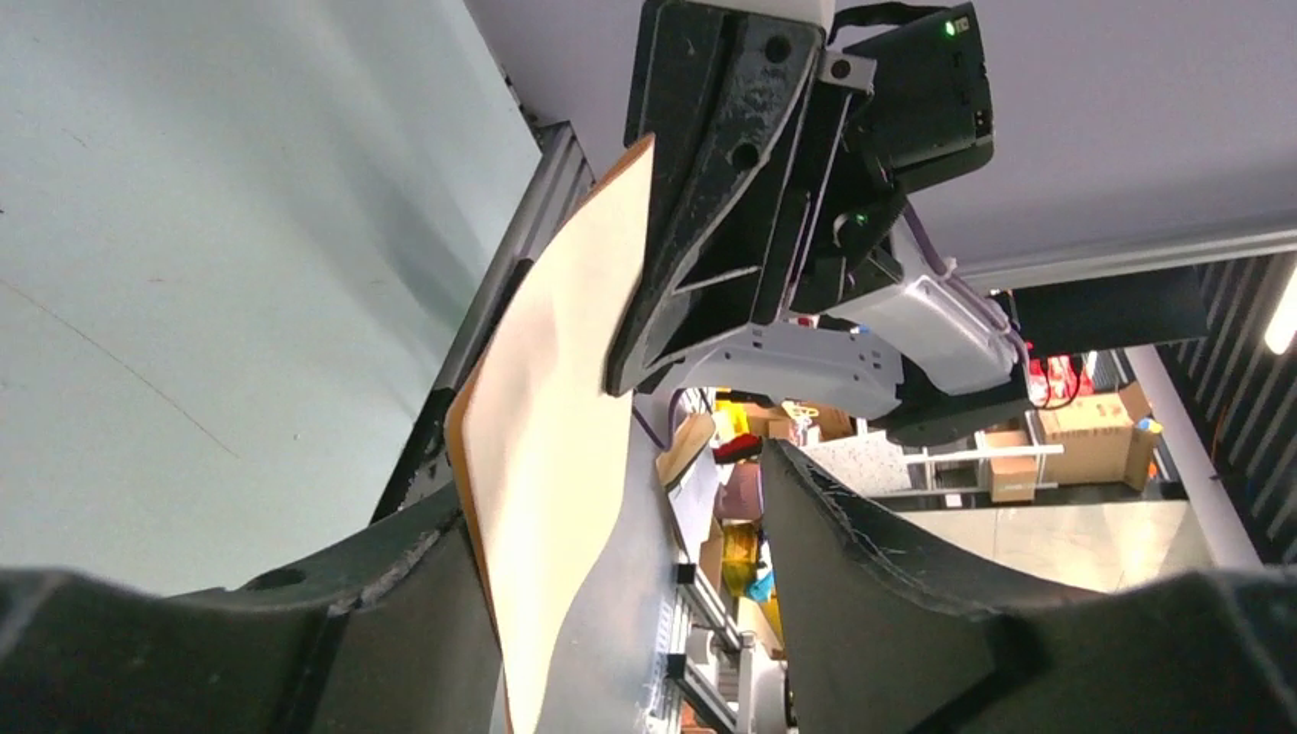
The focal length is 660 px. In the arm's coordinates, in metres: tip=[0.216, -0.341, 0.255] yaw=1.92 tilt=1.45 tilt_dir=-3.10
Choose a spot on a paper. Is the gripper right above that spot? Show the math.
Paper: pixel (537, 428)
Going straight down, the gripper lands at: (9, 518)
Offset right in the image ≈ -0.022 m, ignoring height (the point only appears right of the landing spot because of the viewpoint)
Offset up in the image ≈ 0.002 m
Image right, in the arm's axes = (cos(yaw), sin(yaw)) = (cos(1.92), sin(1.92)) = (-0.342, 0.940)
Image up, in the arm's axes = (-sin(yaw), cos(yaw)) = (-0.940, -0.342)
Move = offset right × image right + offset up × image up = -0.022 × (-0.342, 0.940) + 0.002 × (-0.940, -0.342) = (0.006, -0.021) m
Target = tip + move = (0.216, -0.341) + (0.006, -0.021) = (0.222, -0.362) m
Distance to move = √(0.006² + (-0.021)²) = 0.022 m
Lined up (within 0.02 m)? 0.022 ≥ 0.02, so no
